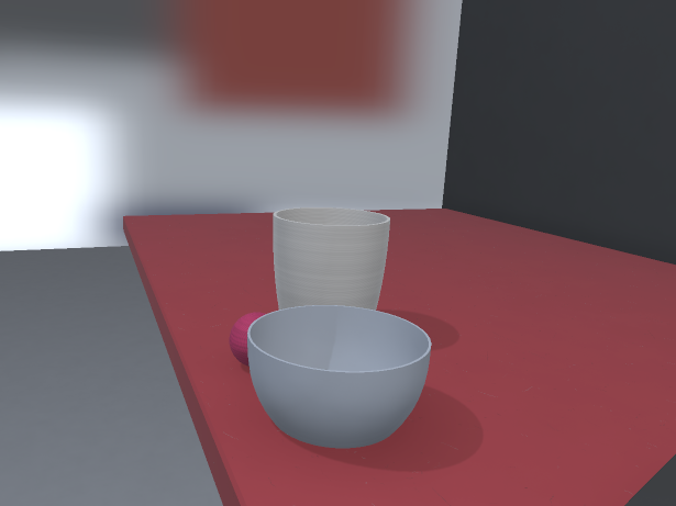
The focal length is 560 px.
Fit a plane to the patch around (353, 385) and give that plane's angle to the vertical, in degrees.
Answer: 2
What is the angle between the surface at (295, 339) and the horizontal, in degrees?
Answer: 80
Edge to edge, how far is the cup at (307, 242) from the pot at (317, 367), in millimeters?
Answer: 49
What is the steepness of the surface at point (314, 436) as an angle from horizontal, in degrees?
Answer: 60
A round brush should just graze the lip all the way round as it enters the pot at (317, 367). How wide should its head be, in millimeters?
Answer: 105
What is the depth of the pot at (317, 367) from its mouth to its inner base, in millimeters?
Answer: 43
